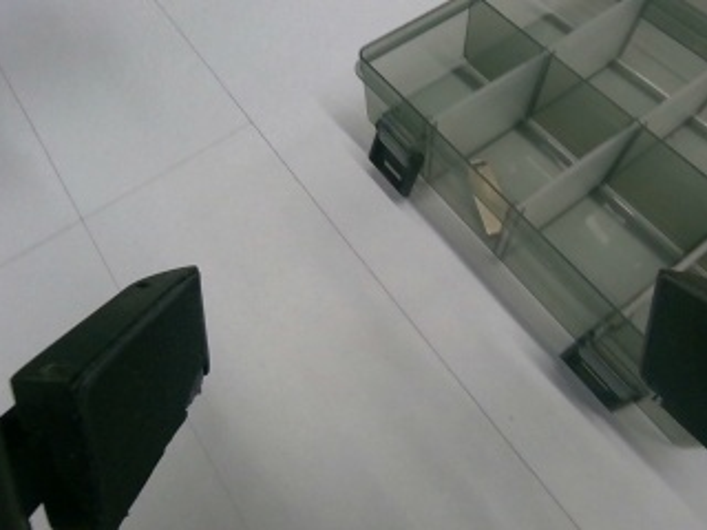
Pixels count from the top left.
Quick one: depth of the box at pixel (484,93)?
approx. 18.9 cm
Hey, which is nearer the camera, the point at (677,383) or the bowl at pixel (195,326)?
no bowl in this image
Could you estimate how far the point at (699,197) is from the camera?
approx. 17.0 cm
Tell me how far into the scene the point at (652,151) sits, measured from the camera.
approx. 17.6 cm
